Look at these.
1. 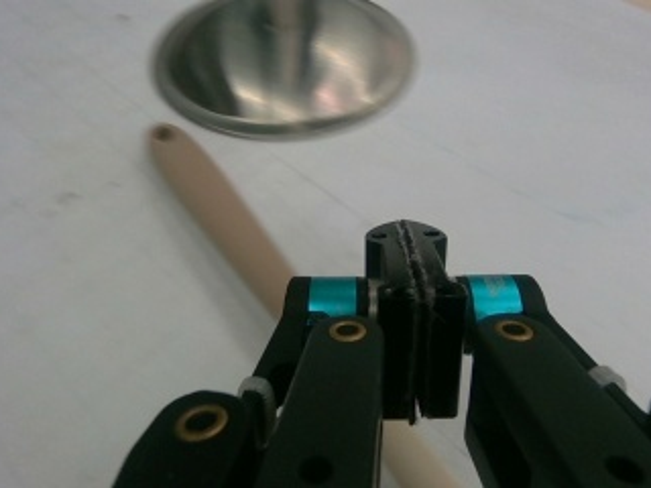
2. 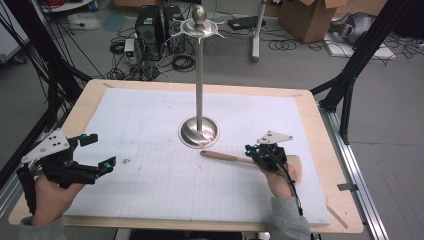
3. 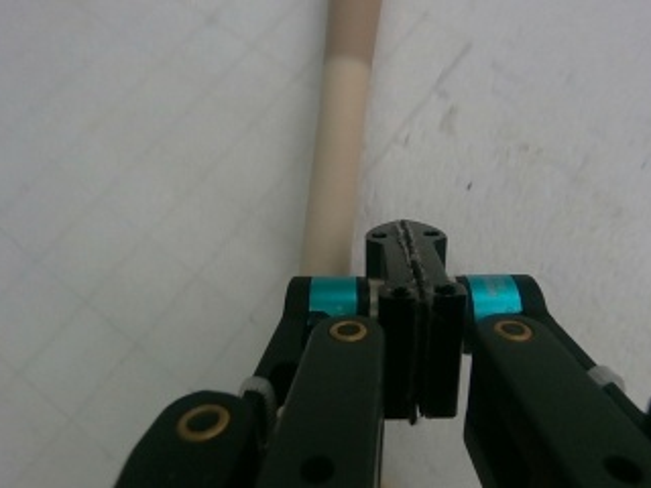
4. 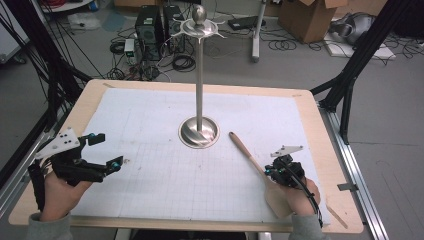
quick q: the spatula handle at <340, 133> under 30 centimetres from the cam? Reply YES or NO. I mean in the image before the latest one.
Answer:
YES.
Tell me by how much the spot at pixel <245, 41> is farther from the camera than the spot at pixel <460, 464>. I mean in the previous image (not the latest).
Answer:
About 4.1 centimetres.
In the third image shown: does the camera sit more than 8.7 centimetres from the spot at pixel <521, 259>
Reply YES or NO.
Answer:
YES.
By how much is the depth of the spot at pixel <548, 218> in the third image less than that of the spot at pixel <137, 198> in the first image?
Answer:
6.6 centimetres.
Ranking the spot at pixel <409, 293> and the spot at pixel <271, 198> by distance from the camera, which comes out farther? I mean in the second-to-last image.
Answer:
The spot at pixel <271, 198>.
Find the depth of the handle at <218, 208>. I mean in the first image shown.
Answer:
About 18.6 centimetres.
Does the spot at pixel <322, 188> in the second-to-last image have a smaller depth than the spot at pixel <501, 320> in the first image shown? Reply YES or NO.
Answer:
NO.
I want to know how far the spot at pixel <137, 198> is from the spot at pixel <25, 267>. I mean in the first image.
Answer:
About 4.9 centimetres.
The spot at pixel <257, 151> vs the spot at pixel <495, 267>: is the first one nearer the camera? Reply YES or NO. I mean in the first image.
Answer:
NO.
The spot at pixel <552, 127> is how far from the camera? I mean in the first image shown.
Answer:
About 21.8 centimetres.
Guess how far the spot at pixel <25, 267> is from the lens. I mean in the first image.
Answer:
About 17.9 centimetres.
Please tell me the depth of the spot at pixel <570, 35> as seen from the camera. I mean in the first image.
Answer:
About 26.4 centimetres.
